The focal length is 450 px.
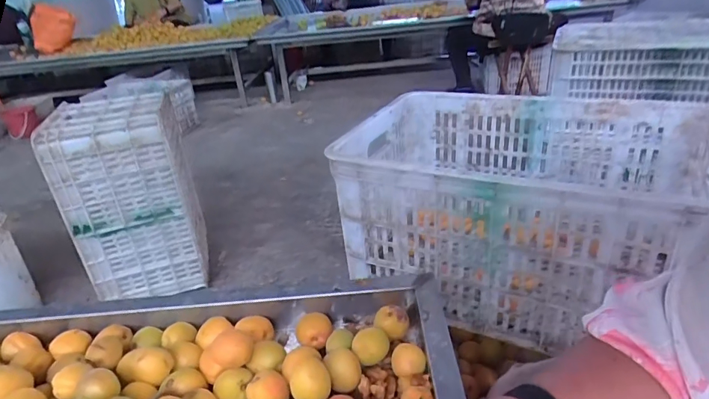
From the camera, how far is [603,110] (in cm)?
77.8

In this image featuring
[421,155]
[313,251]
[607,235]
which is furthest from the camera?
[313,251]

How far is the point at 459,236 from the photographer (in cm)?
63.5

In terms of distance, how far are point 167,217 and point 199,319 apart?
62.3 cm

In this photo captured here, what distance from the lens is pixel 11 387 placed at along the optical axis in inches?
17.54

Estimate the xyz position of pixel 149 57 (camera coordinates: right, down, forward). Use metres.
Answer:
(-1.002, -0.695, 2.200)

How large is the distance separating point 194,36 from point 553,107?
1.899 m

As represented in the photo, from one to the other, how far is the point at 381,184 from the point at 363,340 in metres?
0.235

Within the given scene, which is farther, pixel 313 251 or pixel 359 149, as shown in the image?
pixel 313 251

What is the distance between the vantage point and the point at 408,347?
0.485 metres

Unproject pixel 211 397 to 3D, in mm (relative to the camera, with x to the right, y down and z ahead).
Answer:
(-144, 199, 453)

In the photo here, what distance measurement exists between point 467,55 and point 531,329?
2.133 metres

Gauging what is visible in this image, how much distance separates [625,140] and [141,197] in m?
1.023

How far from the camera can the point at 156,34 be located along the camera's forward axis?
2294mm

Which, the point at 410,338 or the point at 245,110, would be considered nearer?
the point at 410,338

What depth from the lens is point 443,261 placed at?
677 millimetres

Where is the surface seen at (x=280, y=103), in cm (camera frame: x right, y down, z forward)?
(-40.4, -52.6, 246.9)

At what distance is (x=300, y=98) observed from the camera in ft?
8.242

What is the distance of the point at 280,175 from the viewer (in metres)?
1.874

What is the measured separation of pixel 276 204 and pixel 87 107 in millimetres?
692

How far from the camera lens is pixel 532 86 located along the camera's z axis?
2682mm

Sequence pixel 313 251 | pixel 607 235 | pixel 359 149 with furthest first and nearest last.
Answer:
pixel 313 251, pixel 359 149, pixel 607 235

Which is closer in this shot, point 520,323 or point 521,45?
point 520,323
